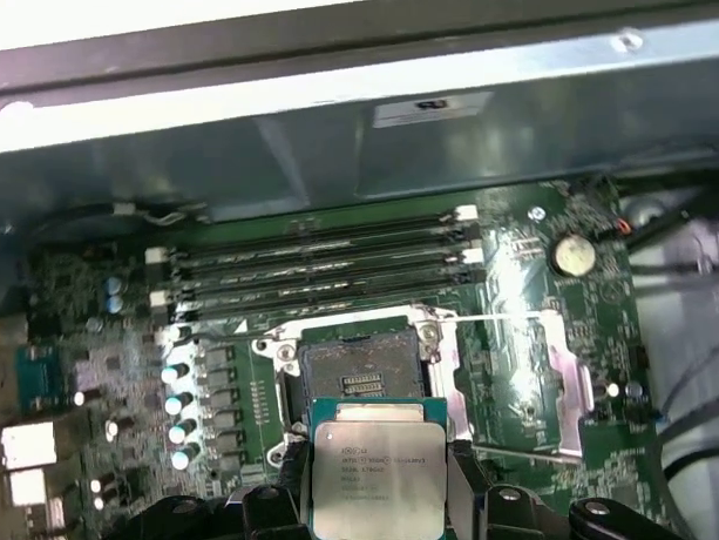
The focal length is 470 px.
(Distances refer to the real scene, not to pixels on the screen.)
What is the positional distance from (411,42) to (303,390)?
0.581 ft

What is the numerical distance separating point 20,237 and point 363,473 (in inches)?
6.55

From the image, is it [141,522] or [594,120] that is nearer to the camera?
[141,522]

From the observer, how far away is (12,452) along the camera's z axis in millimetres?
197

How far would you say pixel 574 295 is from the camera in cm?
23.7

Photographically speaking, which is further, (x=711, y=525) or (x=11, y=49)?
(x=711, y=525)

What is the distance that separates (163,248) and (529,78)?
0.595ft

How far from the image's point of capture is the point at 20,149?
0.084m

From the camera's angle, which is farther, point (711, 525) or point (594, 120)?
point (711, 525)

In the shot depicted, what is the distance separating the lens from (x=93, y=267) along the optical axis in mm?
232

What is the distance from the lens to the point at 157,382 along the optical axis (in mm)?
229

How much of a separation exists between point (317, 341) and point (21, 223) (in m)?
0.134

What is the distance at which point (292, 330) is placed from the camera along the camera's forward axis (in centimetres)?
23.1

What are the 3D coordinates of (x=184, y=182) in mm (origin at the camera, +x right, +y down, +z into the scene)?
(-63, -31, 165)

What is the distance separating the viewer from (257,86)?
8.5 centimetres

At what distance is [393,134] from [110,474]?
0.690ft

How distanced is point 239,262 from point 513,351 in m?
0.144

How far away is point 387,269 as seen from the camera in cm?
23.2

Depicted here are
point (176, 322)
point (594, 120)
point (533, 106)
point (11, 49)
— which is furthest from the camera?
point (176, 322)

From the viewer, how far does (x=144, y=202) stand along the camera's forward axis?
18.9 centimetres

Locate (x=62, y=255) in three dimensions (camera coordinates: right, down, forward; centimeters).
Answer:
(-15.1, -0.7, 23.2)

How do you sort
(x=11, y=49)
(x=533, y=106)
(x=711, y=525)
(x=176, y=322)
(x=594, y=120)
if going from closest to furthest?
(x=11, y=49) → (x=533, y=106) → (x=594, y=120) → (x=176, y=322) → (x=711, y=525)

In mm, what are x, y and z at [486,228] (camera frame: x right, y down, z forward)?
(64, -21, 238)
